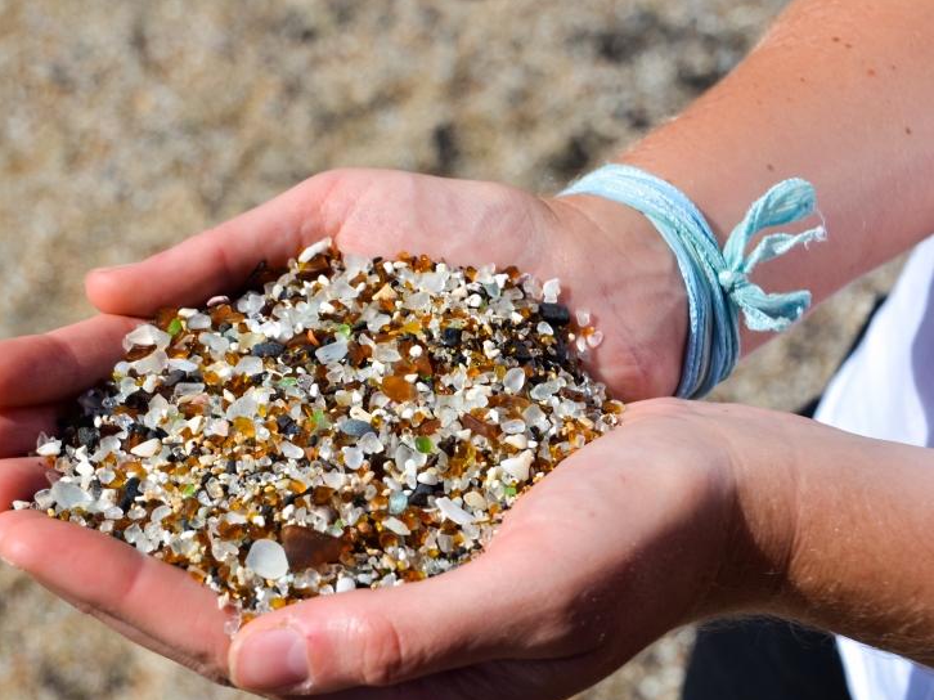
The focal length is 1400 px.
Along whichever side is longest, how long is the amber glass fragment at (310, 547)?
Answer: 1.5 centimeters
between the amber glass fragment at (310, 547) and the light blue bracelet which is further from camera
A: the light blue bracelet
B: the amber glass fragment
Answer: A
